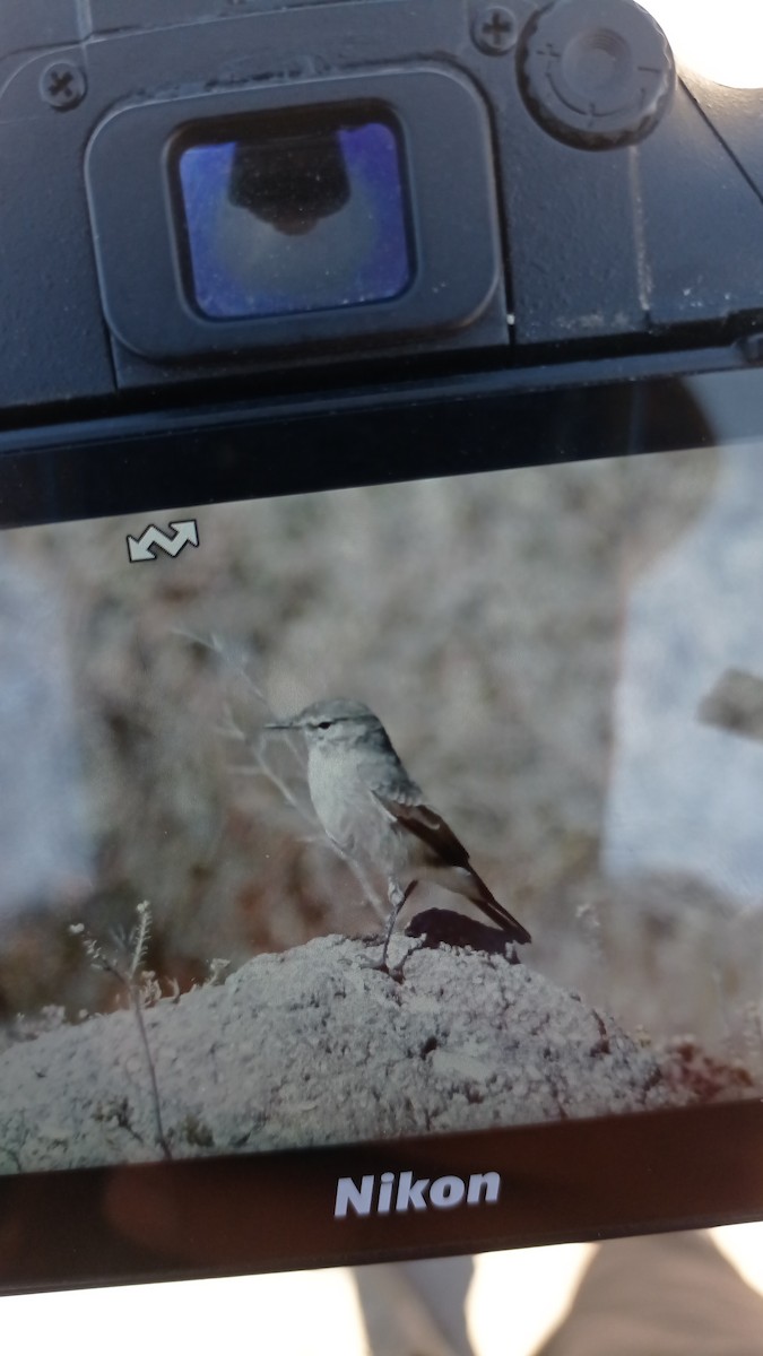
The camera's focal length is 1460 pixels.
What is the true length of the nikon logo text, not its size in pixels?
0.5 inches

